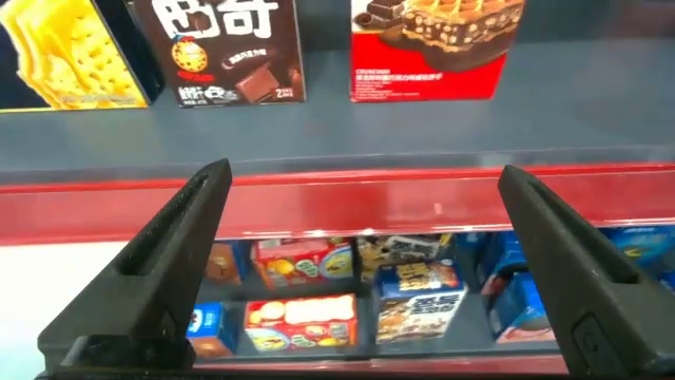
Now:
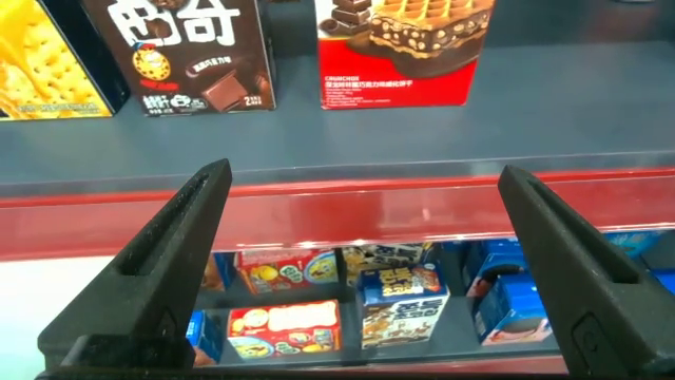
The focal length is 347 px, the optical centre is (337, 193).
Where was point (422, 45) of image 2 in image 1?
[453, 39]
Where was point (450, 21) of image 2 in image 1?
[483, 15]
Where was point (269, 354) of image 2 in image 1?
[285, 346]
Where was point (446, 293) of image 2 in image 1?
[463, 289]
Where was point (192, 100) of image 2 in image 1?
[226, 92]
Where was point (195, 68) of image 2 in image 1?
[231, 60]
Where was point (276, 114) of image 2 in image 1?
[306, 106]
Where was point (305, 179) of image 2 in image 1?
[336, 169]
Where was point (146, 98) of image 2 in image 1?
[181, 89]
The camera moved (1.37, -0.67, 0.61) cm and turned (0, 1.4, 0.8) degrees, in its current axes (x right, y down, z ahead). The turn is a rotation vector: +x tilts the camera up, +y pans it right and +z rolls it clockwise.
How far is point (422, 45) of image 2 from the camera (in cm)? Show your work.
Same point in image 1: (453, 39)
Lens distortion: small
Corrected for the turn = (453, 39) rotated by (0, -1.4, -0.8) degrees = (442, 39)
Shift in x = 442 - 422 = 20 px
Pixels from centre = 442 - 337 = 105 px
Depth = (focal length · move right - pixels from centre · move ahead) / shift = (347 · 1.37 - 105 · 0.61) / 20 = (475.39 - 64.05) / 20 = 411.34 / 20 = 20.6 cm
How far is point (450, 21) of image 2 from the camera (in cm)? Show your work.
Same point in image 1: (483, 15)
Lens distortion: small
Corrected for the turn = (483, 15) rotated by (0, -1.4, -0.8) degrees = (471, 15)
Shift in x = 471 - 450 = 21 px
Pixels from centre = 471 - 337 = 134 px
Depth = (focal length · move right - pixels from centre · move ahead) / shift = (347 · 1.37 - 134 · 0.61) / 21 = (475.39 - 81.74) / 21 = 393.65 / 21 = 18.7 cm
